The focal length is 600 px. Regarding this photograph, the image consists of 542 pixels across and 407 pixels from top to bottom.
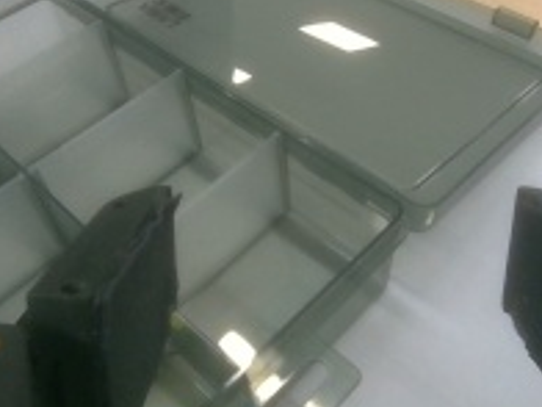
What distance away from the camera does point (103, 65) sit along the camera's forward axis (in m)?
0.248

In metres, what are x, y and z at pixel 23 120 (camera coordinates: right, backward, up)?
(-0.096, -0.236, 0.032)

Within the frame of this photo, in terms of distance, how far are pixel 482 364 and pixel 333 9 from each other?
0.190 m

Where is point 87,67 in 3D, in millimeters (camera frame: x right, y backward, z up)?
(-74, -244, 55)

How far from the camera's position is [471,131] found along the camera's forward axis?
0.795 feet

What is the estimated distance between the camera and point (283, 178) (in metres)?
0.207

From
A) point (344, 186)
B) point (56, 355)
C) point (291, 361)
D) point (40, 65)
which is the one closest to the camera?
point (56, 355)

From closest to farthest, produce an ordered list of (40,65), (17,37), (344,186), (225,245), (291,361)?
(291,361)
(344,186)
(225,245)
(40,65)
(17,37)

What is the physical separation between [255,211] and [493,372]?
0.297 feet

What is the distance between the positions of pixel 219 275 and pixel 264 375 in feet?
0.219

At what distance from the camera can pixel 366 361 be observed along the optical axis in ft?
0.617

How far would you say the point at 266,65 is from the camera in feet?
0.909

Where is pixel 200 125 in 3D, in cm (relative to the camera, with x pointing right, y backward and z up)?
(-2.7, -23.3, 3.0)

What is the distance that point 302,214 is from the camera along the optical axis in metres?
0.221

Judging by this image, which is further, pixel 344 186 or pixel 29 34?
pixel 29 34

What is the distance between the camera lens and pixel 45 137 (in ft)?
0.811

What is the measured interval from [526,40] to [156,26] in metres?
0.177

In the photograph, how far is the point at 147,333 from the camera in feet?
0.266

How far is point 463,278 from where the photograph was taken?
0.203 meters

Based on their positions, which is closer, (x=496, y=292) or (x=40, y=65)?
(x=496, y=292)

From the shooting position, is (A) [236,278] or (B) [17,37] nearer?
(A) [236,278]

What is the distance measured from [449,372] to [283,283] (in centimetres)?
6.0
